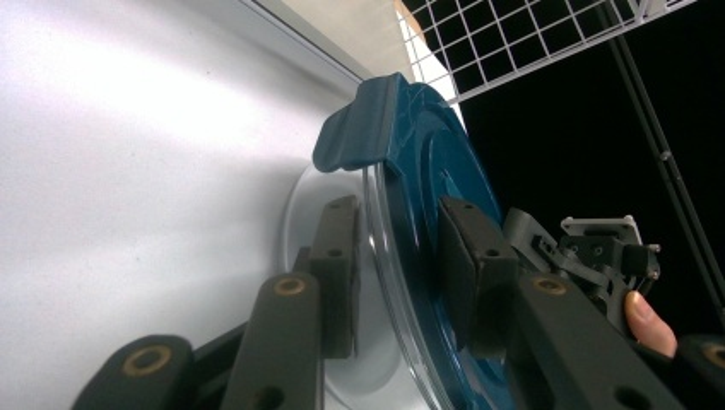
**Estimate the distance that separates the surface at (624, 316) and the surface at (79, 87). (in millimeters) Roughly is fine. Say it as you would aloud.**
two hundred ninety-one millimetres

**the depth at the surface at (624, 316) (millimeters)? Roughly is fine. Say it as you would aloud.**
two hundred twenty-nine millimetres

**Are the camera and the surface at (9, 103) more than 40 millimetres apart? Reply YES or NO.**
YES

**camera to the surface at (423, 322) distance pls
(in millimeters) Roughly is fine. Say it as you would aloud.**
eighty-eight millimetres

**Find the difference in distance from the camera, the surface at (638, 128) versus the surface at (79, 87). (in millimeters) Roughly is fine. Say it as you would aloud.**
nine hundred four millimetres

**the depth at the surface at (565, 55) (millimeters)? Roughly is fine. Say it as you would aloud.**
two hundred ninety-three millimetres

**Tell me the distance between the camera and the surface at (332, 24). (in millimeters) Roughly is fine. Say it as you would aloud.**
two hundred twenty-eight millimetres

